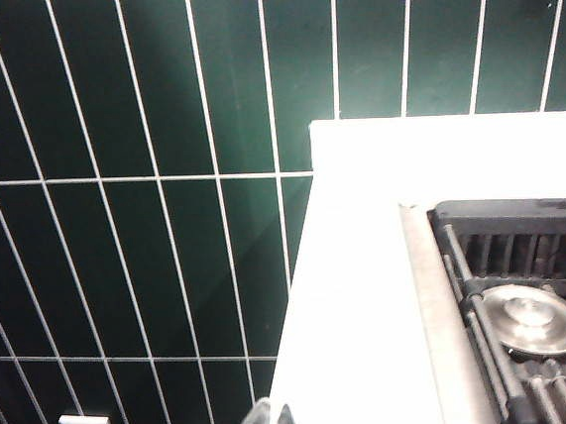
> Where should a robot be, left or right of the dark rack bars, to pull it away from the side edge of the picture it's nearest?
left
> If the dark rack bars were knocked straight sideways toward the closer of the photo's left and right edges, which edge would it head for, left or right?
right
